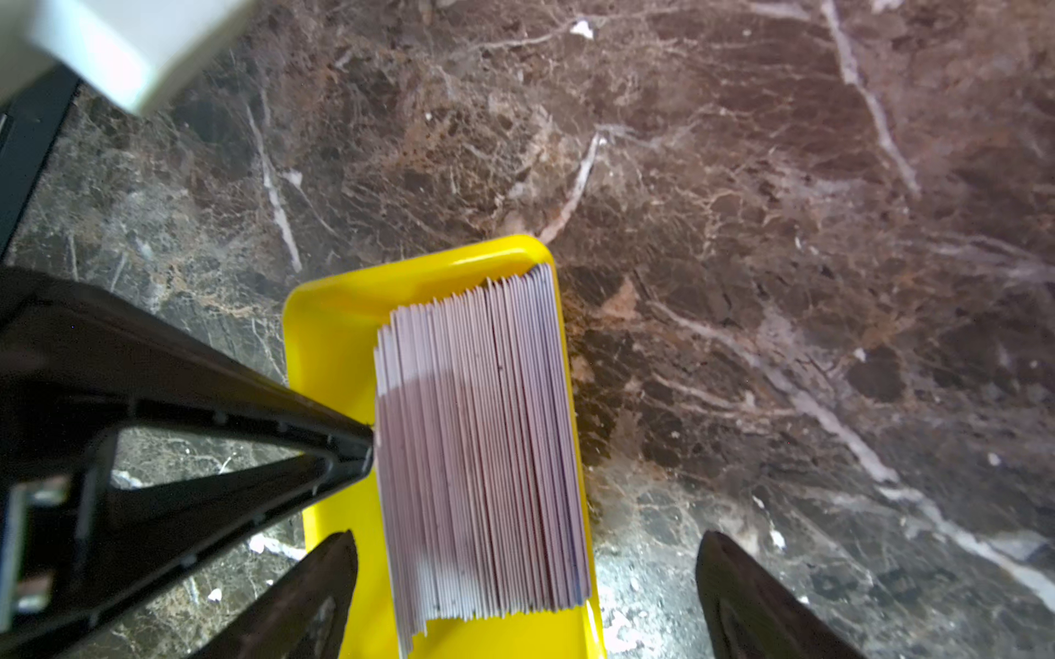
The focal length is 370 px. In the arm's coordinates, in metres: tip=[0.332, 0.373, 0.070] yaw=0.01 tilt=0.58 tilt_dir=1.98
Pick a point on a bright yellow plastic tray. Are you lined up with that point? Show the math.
Bright yellow plastic tray: pixel (335, 317)
Spot straight below the gripper: (524, 544)
Gap right in the image ≈ -0.072 m
Gap up in the image ≈ 0.062 m
Image right, in the arm's axes = (cos(yaw), sin(yaw)) = (cos(0.01), sin(0.01)) = (1.000, 0.010)
Image up, in the arm's axes = (-sin(yaw), cos(yaw)) = (-0.010, 1.000)
Move = gap right × image right + gap up × image up = -0.072 × (1.000, 0.010) + 0.062 × (-0.010, 1.000) = (-0.073, 0.061) m
New position = tip + move = (0.332, 0.373) + (-0.073, 0.061) = (0.259, 0.434) m
Length of the move = √((-0.073)² + 0.061²) = 0.095 m
Lined up (within 0.02 m)? 0.095 ≥ 0.02, so no
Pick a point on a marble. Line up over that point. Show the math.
Marble: pixel (775, 172)
Spot straight below the gripper: (524, 544)
Gap right in the image ≈ 0.080 m
Gap up in the image ≈ 0.108 m
Image right, in the arm's axes = (cos(yaw), sin(yaw)) = (cos(0.01), sin(0.01)) = (1.000, 0.010)
Image up, in the arm's axes = (-sin(yaw), cos(yaw)) = (-0.010, 1.000)
Move = gap right × image right + gap up × image up = 0.080 × (1.000, 0.010) + 0.108 × (-0.010, 1.000) = (0.079, 0.109) m
New position = tip + move = (0.332, 0.373) + (0.079, 0.109) = (0.411, 0.482) m
Length of the move = √(0.079² + 0.109²) = 0.135 m
Lined up before moving (within 0.02 m)? 0.135 ≥ 0.02, so no
